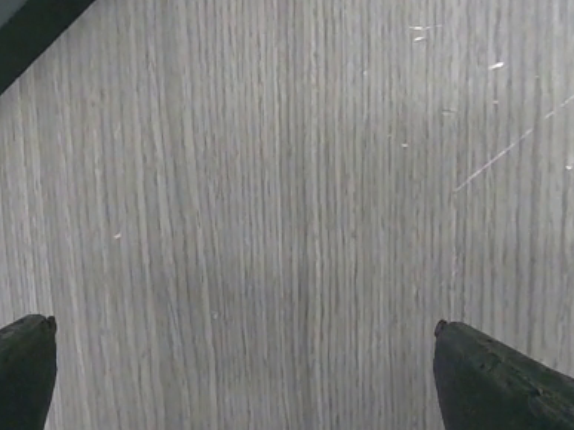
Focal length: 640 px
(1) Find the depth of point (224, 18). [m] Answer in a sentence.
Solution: The depth of point (224, 18) is 0.197 m.
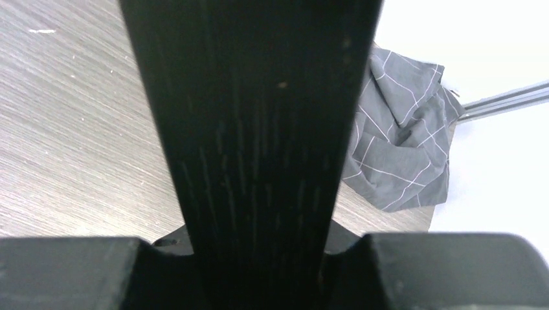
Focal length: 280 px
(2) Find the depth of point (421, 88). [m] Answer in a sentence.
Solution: The depth of point (421, 88) is 0.509 m.
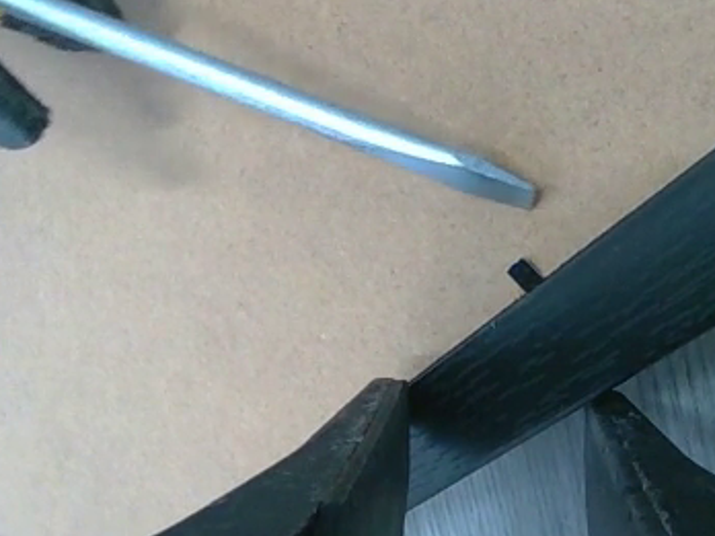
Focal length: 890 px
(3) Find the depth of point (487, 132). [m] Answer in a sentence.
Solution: The depth of point (487, 132) is 0.132 m.
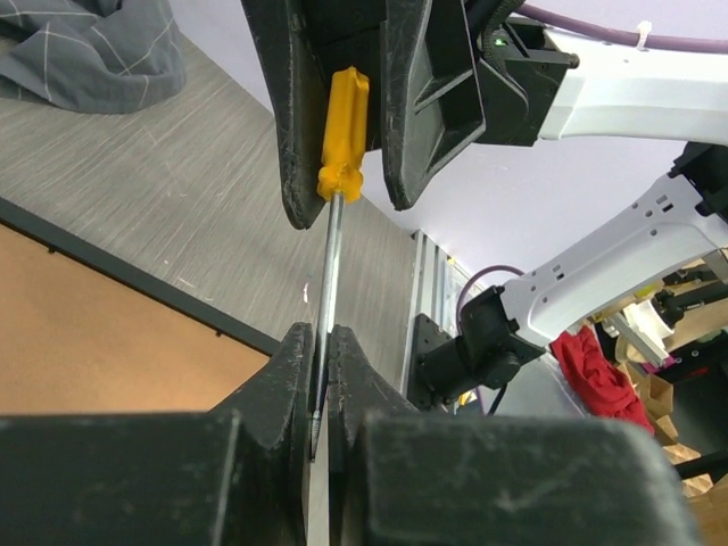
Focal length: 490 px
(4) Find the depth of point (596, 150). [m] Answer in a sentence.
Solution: The depth of point (596, 150) is 0.736 m.
